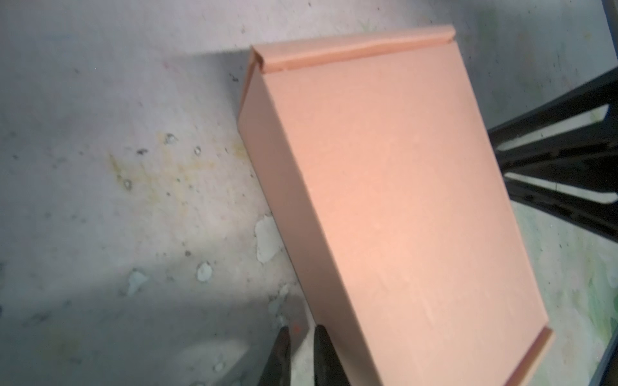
How far into the scene is pixel (168, 17), counting from the camera? A rough figure will do. About 4 in
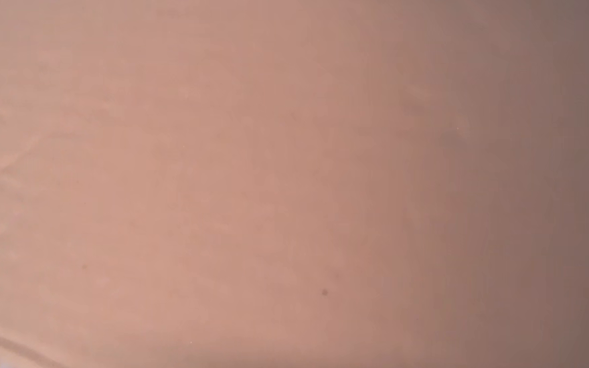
How far into the scene is pixel (519, 32), counting from the camera? A rough figure will do. About 3 in
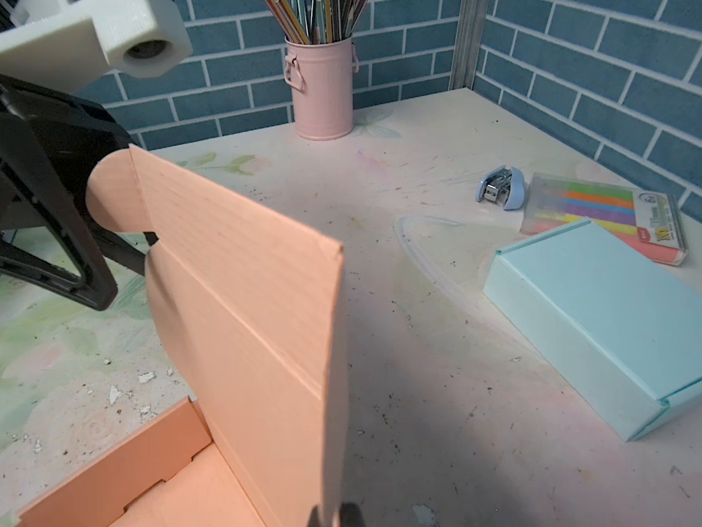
How far into the scene is pixel (35, 268), counting from the camera? A rough figure will do. About 7 in
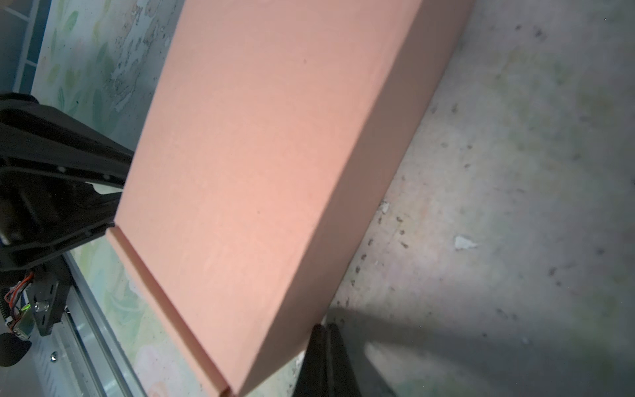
How far into the scene is pixel (458, 245), counting from the camera? A rough figure will do. About 3 in
